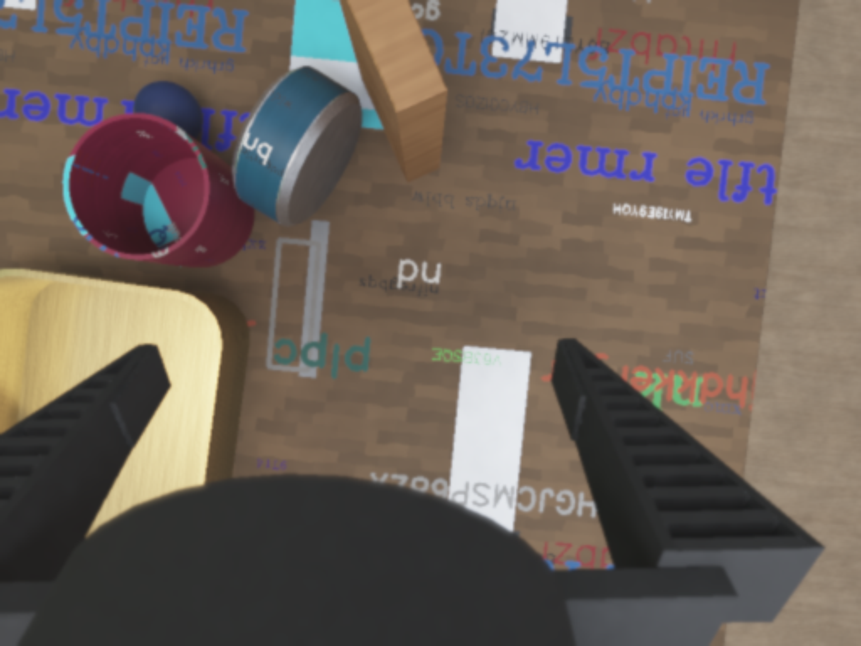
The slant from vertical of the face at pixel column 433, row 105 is 1 deg.
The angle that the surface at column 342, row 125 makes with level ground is 90 deg.
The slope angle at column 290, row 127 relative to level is 2 deg.
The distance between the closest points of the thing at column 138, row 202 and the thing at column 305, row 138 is 0.005 m.
